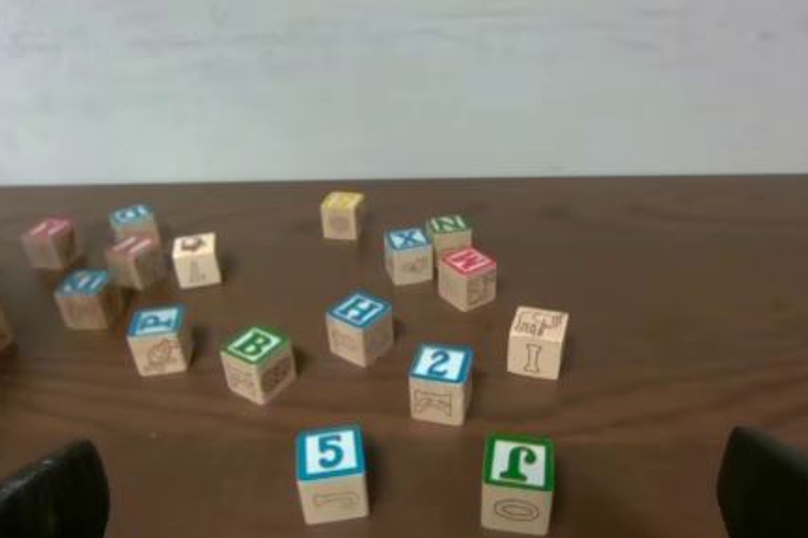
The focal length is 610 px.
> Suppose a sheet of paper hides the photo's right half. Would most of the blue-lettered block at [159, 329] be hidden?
no
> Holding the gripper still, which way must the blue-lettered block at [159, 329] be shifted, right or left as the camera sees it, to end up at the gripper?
right
